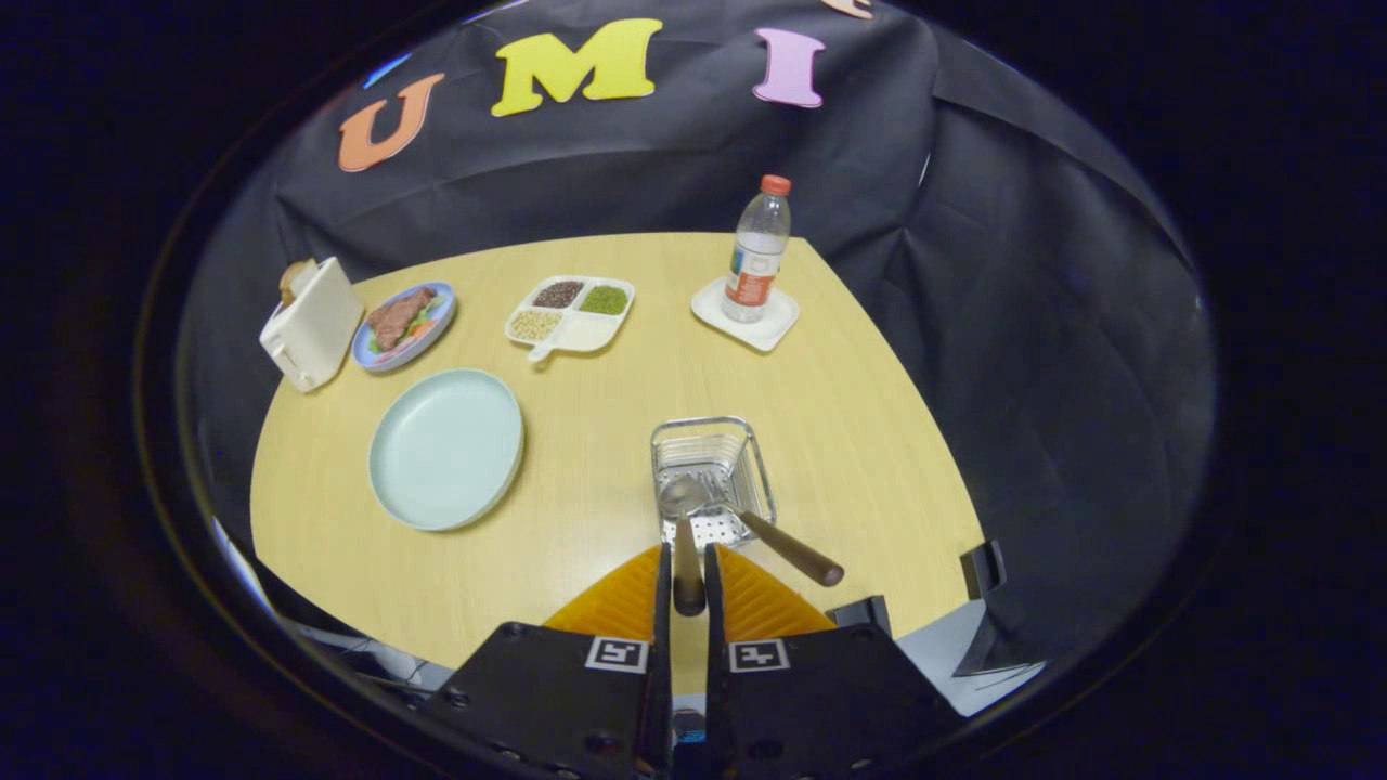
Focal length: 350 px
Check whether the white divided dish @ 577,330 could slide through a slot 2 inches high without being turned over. Yes
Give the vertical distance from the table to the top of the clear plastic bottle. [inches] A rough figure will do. 9
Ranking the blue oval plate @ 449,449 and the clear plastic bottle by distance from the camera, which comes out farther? clear plastic bottle
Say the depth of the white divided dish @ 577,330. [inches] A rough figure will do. 17
